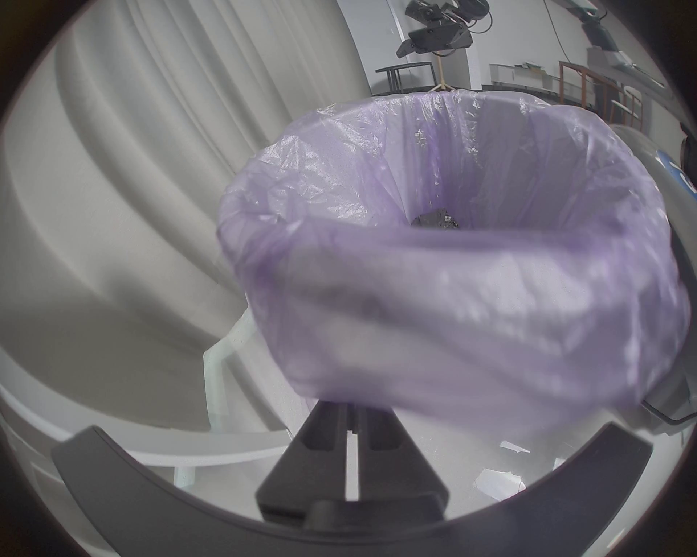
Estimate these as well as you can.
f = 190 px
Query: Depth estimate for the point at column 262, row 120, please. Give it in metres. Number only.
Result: 0.361
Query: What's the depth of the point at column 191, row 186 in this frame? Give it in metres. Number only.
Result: 0.244
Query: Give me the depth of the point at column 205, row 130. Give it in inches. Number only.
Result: 9.6
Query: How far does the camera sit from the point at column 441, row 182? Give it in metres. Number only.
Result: 0.179
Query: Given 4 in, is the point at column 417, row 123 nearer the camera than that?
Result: no
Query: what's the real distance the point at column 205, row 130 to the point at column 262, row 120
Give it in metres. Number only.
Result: 0.174
